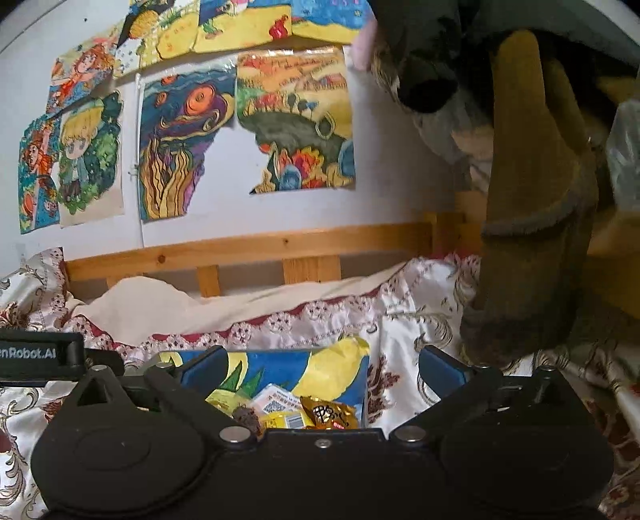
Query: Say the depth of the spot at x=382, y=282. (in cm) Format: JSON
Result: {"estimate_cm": 52.6}
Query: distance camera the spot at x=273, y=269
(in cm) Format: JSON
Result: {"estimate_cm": 59.4}
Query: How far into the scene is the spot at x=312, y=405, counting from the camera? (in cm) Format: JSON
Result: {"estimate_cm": 25.5}
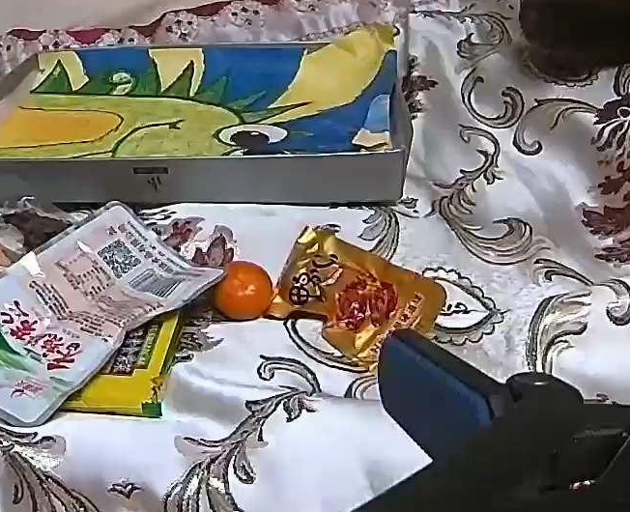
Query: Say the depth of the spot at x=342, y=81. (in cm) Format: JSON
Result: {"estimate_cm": 61.2}
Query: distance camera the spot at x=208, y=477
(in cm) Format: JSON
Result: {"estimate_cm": 27.1}
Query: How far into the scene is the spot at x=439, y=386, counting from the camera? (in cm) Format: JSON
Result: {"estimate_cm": 11.1}
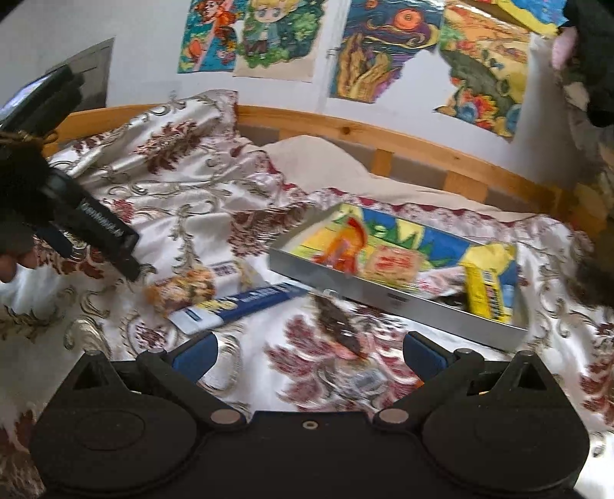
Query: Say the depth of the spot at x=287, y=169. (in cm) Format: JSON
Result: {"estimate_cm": 60.9}
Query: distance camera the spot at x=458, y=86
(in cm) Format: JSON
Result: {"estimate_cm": 54.7}
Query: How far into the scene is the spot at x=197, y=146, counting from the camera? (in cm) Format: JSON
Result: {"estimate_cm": 53.7}
